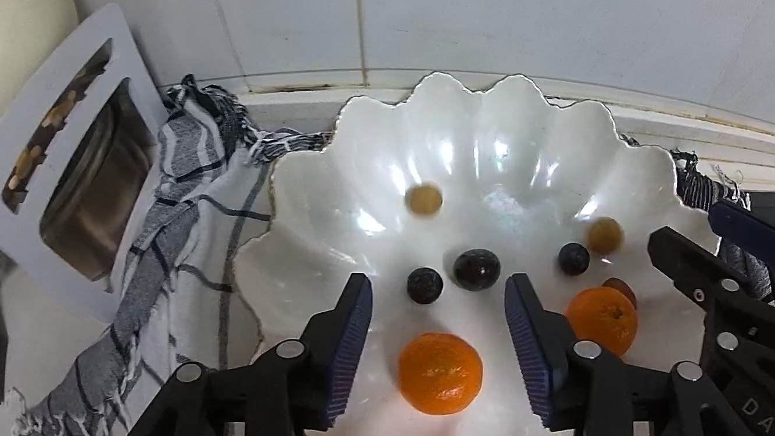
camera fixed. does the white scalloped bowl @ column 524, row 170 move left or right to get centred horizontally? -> Left
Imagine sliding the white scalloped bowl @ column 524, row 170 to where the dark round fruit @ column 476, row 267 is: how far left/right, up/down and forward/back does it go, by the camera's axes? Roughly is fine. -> Left 43 mm, down 60 mm and back 60 mm
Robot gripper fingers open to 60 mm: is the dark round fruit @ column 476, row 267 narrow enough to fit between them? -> Yes
